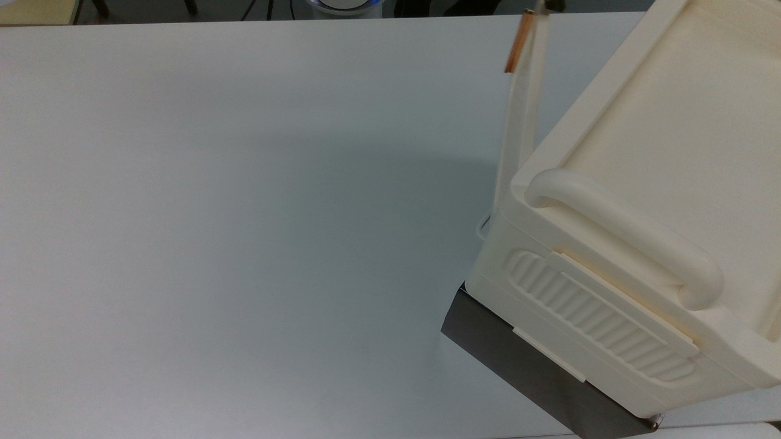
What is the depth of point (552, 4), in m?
0.57
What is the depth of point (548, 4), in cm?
57.0
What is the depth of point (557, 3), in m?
0.56
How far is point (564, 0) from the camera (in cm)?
56.4
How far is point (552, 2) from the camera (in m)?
0.56
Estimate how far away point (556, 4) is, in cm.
56.4
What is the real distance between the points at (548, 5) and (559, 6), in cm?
1.2
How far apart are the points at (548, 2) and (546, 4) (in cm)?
0.4
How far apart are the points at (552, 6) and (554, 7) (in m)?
0.002
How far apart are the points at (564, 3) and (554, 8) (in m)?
0.01
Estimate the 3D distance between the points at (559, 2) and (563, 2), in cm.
0.4
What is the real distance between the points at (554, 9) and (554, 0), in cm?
1.1
